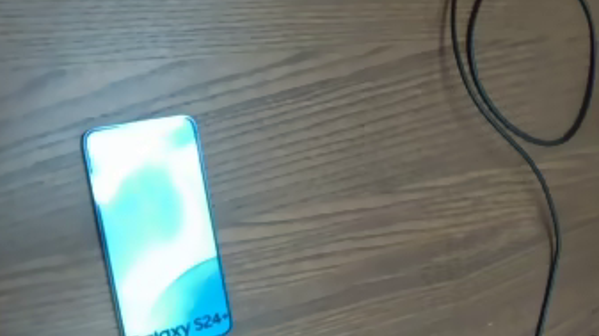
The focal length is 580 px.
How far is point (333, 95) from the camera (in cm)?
46.4
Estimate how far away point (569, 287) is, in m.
0.585
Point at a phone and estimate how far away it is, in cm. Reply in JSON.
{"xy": [143, 153], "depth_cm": 38.8}
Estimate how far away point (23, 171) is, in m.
0.362
